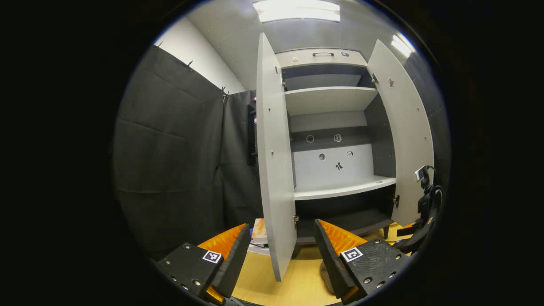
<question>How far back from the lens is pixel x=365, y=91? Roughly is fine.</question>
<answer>0.47 metres</answer>
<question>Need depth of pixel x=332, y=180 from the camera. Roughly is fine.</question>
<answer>0.68 metres</answer>
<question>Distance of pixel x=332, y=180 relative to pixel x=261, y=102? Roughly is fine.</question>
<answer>0.62 metres</answer>
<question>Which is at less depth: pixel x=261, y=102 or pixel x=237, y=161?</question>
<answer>Pixel x=261, y=102</answer>
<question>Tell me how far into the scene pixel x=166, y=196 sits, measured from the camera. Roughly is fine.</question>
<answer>0.77 metres</answer>
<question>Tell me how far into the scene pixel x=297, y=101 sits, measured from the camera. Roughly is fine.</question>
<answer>0.60 metres</answer>
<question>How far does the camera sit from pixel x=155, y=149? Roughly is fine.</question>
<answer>0.76 metres</answer>
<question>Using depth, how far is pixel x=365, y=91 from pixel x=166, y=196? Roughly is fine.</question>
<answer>1.41 metres</answer>
